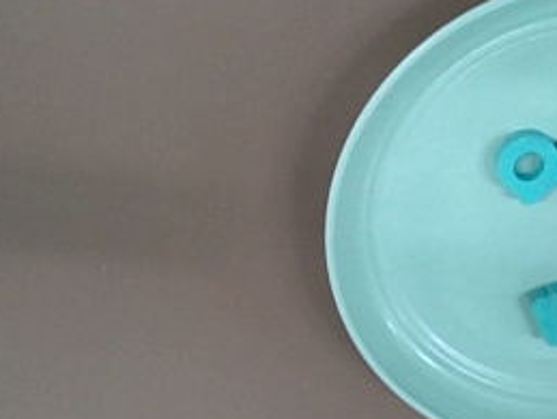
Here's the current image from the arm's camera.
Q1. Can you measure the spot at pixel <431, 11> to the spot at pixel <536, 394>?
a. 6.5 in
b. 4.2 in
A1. a

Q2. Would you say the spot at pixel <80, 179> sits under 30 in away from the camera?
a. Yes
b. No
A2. a

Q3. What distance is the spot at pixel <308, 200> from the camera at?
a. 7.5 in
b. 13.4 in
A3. b

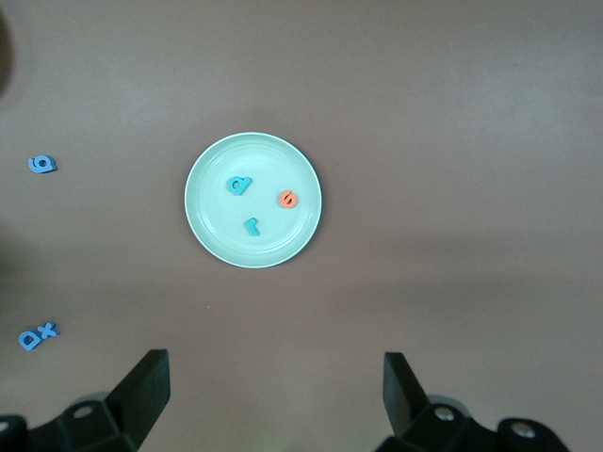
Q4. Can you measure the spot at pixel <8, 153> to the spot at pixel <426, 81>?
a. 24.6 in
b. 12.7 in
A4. a

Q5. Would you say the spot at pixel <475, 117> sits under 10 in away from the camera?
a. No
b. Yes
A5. a

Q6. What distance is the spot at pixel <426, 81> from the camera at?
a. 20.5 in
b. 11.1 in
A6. a

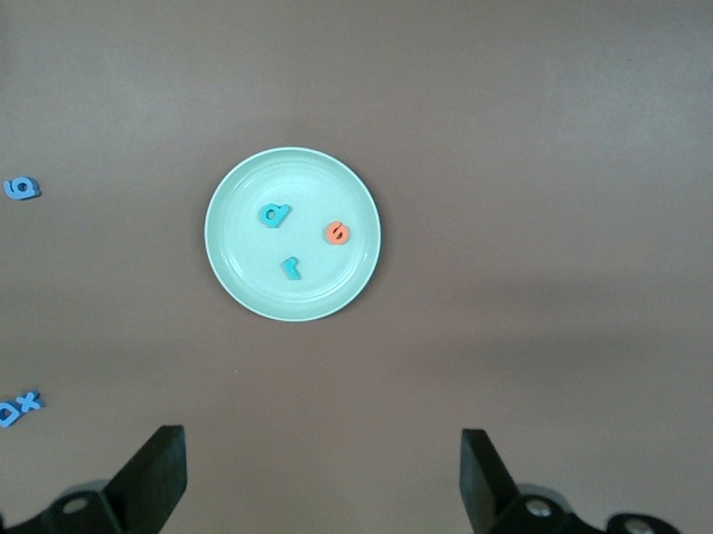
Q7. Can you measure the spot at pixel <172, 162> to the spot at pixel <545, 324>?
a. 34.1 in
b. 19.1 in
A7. b

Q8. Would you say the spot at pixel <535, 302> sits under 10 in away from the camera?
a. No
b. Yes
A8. a

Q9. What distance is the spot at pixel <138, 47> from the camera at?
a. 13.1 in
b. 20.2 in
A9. b

